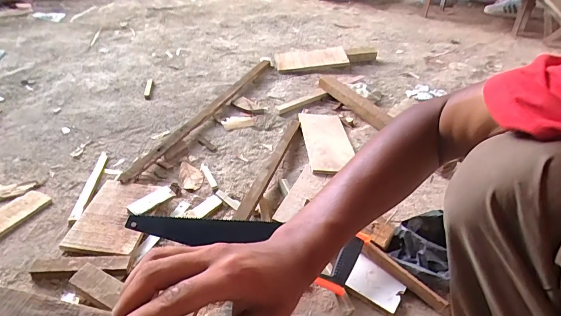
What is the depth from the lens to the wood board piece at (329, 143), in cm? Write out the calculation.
Edge pixels: (327, 114), (327, 174)
Real size parallel to the image plane ≈ 17.4 cm
Size in the image = 174 - 114 = 60 px
Focal length ≈ 350 px
Depth = focal length * real size / size in the image = 350 * 17.4 / 60 = 101.5 cm
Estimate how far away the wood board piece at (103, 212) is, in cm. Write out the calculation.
Edge pixels: (59, 248), (159, 187)
Real size parallel to the image plane ≈ 25.9 cm
Size in the image = sqrt((159 - 59)^2 + (248 - 187)^2) = 117 px
Depth = focal length * real size / size in the image = 350 * 25.9 / 117 = 77.5 cm
